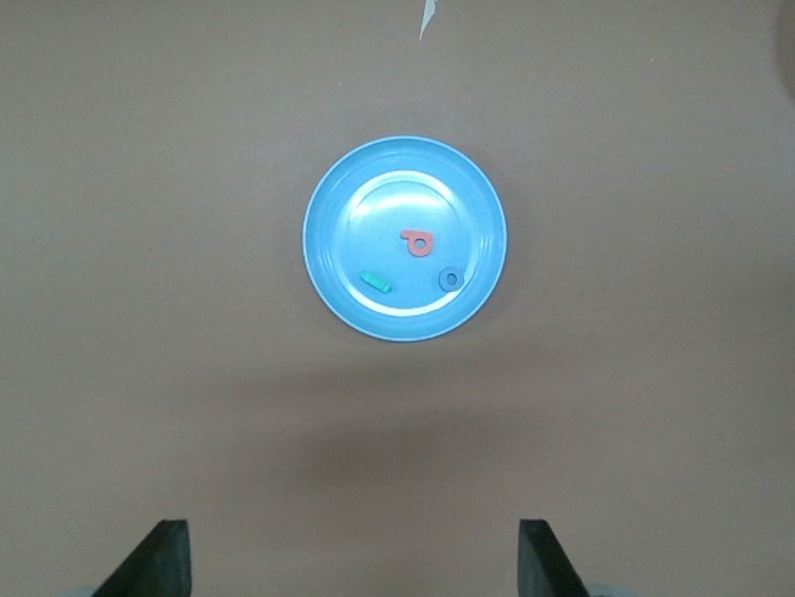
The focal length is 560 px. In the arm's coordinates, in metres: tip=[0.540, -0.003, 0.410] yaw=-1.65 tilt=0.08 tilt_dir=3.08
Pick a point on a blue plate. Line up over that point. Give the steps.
Blue plate: pixel (342, 200)
Spot straight below the gripper: (380, 315)
Error right in the image ≈ -0.035 m
Error up in the image ≈ 0.114 m
Image right, in the arm's axes = (cos(yaw), sin(yaw)) = (cos(-1.65), sin(-1.65)) = (-0.079, -0.997)
Image up, in the arm's axes = (-sin(yaw), cos(yaw)) = (0.997, -0.079)
Move = error right × image right + error up × image up = -0.035 × (-0.079, -0.997) + 0.114 × (0.997, -0.079) = (0.116, 0.026) m
Goal = tip + move = (0.540, -0.003) + (0.116, 0.026) = (0.656, 0.023) m
Distance to move = √(0.116² + 0.026²) = 0.119 m
Already lined up (within 0.02 m)? 0.119 ≥ 0.02, so no
